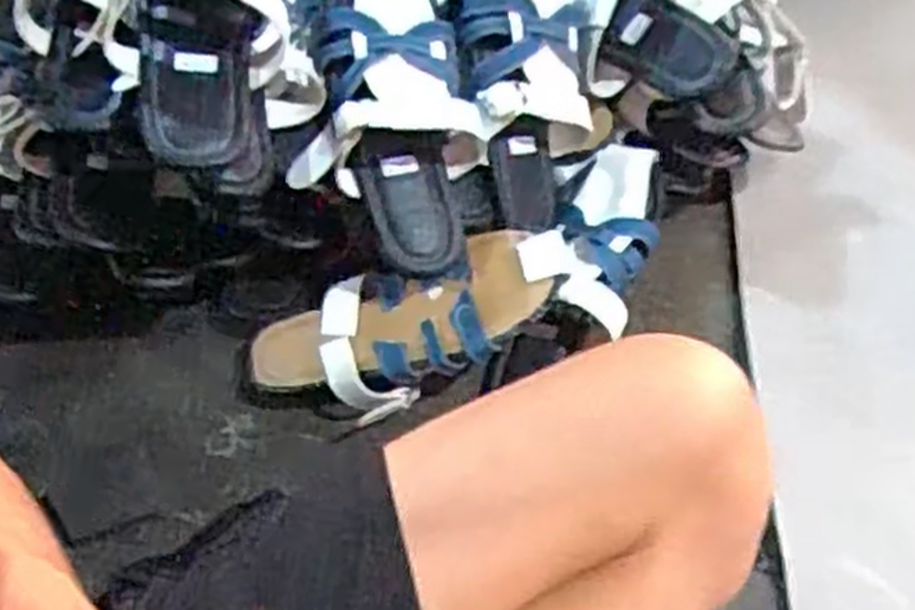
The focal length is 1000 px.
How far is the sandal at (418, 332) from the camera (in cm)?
72.0
